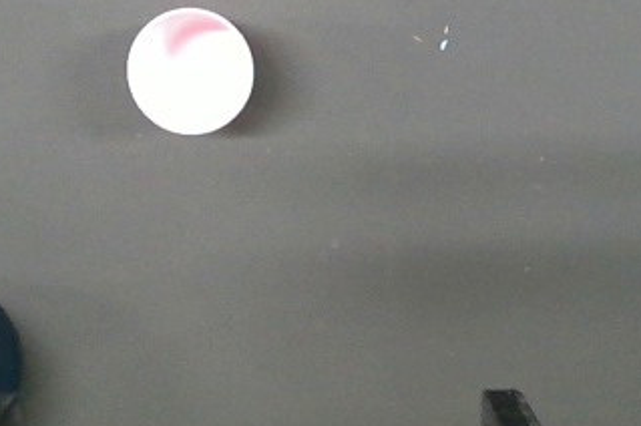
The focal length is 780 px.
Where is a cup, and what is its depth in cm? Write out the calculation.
Pixel: (187, 71)
Opposite edges: (190, 9), (190, 135)
Apparent span = 135 - 9 = 126 px
True span ≈ 7.8 cm
Distance from the camera = focal length · true span / apparent span = 780 · 7.8 / 126 = 48.3 cm
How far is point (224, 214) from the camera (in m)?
0.579
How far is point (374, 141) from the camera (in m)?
0.567
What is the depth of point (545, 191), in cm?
57.7
